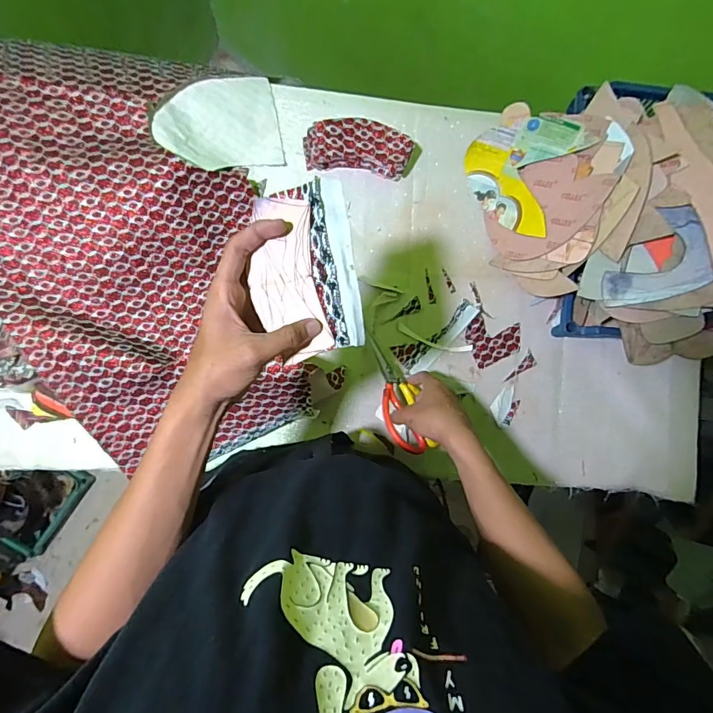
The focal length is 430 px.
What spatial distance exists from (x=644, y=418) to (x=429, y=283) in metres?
0.426

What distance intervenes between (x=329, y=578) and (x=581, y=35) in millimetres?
1033

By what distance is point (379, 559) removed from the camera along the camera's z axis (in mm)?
306

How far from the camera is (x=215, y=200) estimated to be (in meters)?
0.630

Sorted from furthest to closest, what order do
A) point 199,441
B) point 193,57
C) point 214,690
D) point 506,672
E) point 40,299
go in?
point 193,57, point 40,299, point 199,441, point 506,672, point 214,690

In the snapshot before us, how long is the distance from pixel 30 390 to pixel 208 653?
56.0 cm

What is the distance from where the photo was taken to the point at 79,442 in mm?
621

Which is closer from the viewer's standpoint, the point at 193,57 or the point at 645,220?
the point at 645,220

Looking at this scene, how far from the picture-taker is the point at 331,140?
65.6 cm

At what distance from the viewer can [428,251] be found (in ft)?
2.303

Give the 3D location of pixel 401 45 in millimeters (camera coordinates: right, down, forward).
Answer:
(104, -708, 1039)

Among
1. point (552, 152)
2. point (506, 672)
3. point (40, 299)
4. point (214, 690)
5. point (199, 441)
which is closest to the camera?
point (214, 690)

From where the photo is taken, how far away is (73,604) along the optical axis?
30.7 centimetres

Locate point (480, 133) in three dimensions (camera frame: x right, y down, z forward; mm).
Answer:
(199, -354, 714)

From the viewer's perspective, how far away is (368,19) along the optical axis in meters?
1.033

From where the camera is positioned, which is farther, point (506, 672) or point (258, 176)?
point (258, 176)

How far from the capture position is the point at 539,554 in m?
0.407

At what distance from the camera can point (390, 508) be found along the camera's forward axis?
371 mm

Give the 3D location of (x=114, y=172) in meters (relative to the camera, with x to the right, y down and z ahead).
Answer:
(-0.310, -0.233, 0.572)

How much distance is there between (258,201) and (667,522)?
1069 millimetres

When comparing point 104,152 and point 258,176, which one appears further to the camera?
point 258,176

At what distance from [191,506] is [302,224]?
254mm

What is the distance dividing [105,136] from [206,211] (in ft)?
0.492
